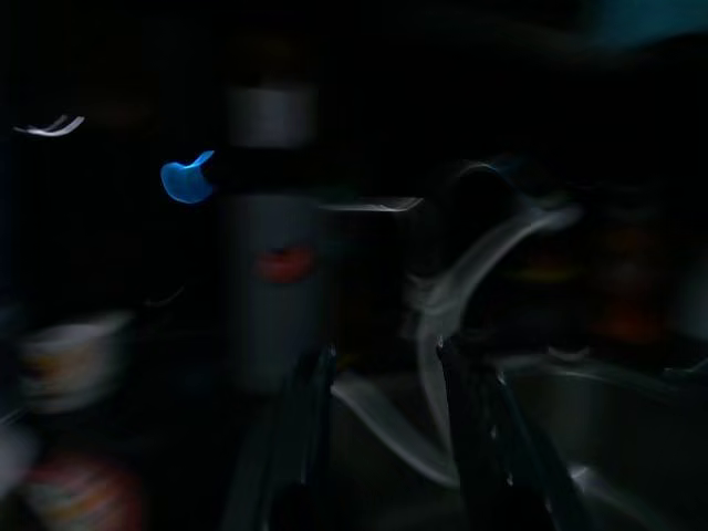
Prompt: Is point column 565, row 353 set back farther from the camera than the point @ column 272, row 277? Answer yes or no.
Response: yes

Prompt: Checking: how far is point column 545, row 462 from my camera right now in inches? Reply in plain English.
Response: Depth: 3 inches.

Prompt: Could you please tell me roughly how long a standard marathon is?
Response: About 42.2 kilometres.

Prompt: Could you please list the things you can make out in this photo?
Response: I can make out a tall pale cylindrical object with a red mark, a curved pale shape like a faucet, a whitish tub, a reddish round object, a small blue light and dark gripper fingers.

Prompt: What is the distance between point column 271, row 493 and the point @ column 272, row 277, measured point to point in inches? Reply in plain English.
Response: Roughly 20 inches in a straight line.

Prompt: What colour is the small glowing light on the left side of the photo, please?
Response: Bright blue.

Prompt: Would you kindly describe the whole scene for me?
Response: This is a very dark, motion-blurred view, with the dark fingers of a gripper reaching in from the bottom. Various containers and a curved pale shape that resembles a faucet stand out faintly from the gloom. A few streaks of light add small bright spots, but most details are hard to see.

